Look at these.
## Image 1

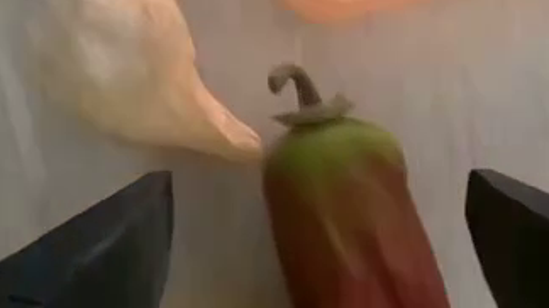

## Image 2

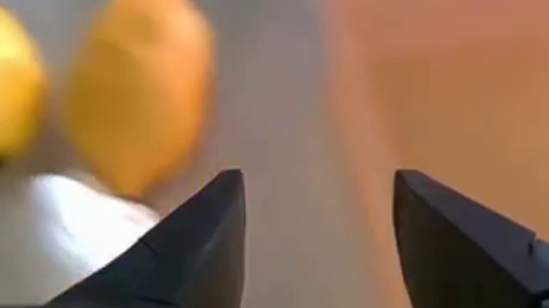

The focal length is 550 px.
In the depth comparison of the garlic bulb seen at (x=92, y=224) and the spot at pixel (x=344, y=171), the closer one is the garlic bulb seen at (x=92, y=224).
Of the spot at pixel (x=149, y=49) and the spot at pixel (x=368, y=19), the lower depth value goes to the spot at pixel (x=149, y=49).
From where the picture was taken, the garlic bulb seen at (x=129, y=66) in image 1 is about 13.3 centimetres away.
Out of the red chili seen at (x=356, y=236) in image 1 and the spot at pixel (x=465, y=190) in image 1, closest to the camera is the red chili seen at (x=356, y=236) in image 1.
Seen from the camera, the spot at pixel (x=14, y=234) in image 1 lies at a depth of 16.1 centimetres.
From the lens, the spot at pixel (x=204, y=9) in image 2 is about 24.4 centimetres away.
